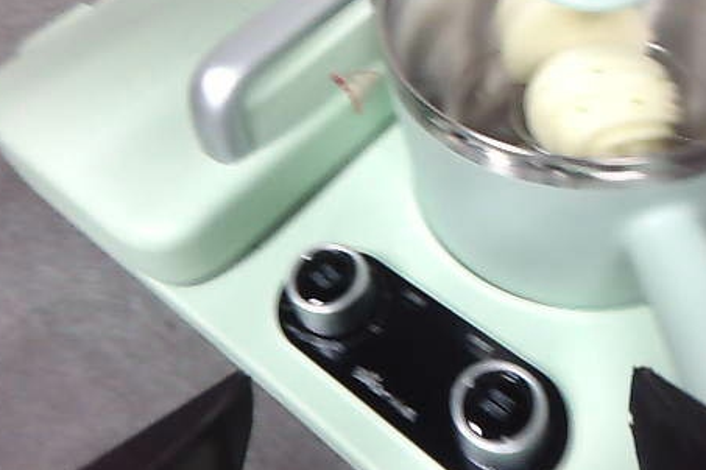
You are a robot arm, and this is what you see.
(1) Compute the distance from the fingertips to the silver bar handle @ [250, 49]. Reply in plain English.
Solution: Measured from the fingertips, the silver bar handle @ [250, 49] is 206 millimeters away.
